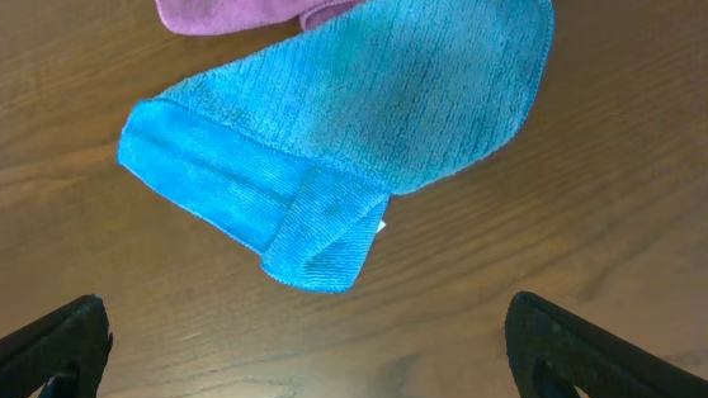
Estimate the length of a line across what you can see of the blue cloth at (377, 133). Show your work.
True span ≈ 24.1 cm
Edges: (198, 215), (546, 57)
Span in pixels = √((546 - 198)² + (215 - 57)²) = 382 px
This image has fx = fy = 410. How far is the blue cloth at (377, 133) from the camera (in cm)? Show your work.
Distance from the camera = focal length × true span / span in pixels = 410 × 24.1 / 382 = 25.9 cm
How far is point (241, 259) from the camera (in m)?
0.273
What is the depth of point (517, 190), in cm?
25.0
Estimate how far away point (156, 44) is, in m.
0.319
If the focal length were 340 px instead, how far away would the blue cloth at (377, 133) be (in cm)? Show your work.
Distance from the camera = focal length × true span / span in pixels = 340 × 24.1 / 382 = 21.5 cm
